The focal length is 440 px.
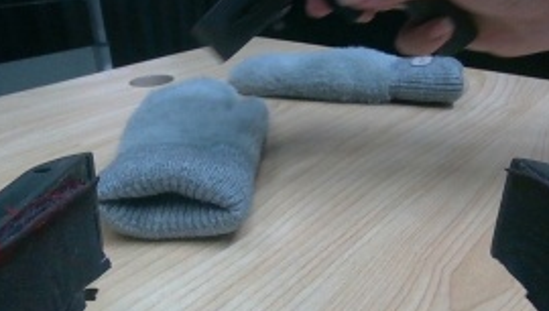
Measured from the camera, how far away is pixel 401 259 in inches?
8.18

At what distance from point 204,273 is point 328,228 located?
6.9 centimetres

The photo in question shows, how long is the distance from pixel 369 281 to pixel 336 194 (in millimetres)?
76

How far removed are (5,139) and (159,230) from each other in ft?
0.711

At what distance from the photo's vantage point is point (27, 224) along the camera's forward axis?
67mm

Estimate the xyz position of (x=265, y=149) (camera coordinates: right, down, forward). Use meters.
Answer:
(-0.007, -0.004, 0.322)

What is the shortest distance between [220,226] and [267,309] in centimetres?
5.2

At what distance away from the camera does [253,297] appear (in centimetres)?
18.6

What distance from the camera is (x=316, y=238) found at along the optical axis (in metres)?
0.223

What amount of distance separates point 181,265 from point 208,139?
0.083 meters

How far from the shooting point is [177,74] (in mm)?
520

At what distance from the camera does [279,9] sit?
0.712 ft

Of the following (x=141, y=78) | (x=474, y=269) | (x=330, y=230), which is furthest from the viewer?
(x=141, y=78)

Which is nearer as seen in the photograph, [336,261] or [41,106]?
[336,261]

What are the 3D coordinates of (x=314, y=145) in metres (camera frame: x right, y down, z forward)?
(0.029, -0.007, 0.327)

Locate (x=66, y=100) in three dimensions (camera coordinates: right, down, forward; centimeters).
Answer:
(-21.2, -5.6, 44.1)

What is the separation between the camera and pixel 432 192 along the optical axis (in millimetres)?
262

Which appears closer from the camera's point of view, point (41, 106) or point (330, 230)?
point (330, 230)

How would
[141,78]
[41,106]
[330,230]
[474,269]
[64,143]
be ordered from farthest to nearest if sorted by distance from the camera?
[141,78], [41,106], [64,143], [330,230], [474,269]

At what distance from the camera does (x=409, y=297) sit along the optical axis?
0.185 m

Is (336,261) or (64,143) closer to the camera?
(336,261)

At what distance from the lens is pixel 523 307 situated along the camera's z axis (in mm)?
179

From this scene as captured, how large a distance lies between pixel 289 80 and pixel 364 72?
0.224 ft
